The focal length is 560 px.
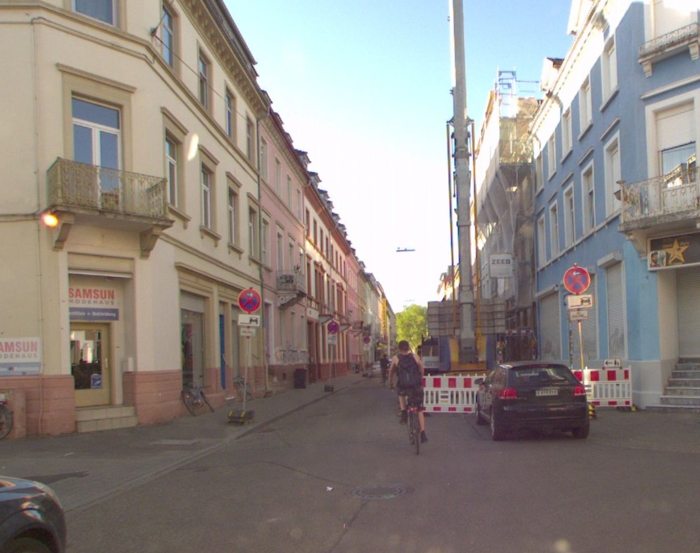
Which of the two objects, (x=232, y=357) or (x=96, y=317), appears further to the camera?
(x=232, y=357)

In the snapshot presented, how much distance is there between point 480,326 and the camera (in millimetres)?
22485

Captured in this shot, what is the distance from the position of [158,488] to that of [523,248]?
24285mm

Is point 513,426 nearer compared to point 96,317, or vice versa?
point 513,426

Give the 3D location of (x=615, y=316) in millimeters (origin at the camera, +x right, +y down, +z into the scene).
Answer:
(7342, 1042, 14685)

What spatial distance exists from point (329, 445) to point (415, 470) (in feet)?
10.4

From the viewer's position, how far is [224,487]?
7.20 m

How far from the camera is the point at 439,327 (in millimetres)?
23081

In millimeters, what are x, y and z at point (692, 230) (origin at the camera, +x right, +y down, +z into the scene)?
(7875, -1075, 12158)

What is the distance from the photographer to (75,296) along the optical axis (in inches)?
565

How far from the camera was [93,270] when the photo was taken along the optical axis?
1399 cm

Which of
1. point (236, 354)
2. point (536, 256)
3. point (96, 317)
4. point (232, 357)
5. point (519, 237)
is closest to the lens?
point (96, 317)

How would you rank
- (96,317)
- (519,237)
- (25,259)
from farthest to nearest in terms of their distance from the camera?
(519,237), (96,317), (25,259)

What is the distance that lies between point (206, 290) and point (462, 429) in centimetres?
979

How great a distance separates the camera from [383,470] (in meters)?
7.49

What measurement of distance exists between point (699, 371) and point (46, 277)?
14.9 metres

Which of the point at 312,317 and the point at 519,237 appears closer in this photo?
the point at 519,237

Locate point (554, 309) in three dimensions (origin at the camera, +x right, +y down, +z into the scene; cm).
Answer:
(818, 128, 2162)

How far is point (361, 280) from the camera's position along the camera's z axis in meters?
69.4

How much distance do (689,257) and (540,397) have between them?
5.88m

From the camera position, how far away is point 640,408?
41.5ft

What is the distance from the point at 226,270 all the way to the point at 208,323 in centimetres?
241

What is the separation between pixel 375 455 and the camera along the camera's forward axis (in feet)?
28.2
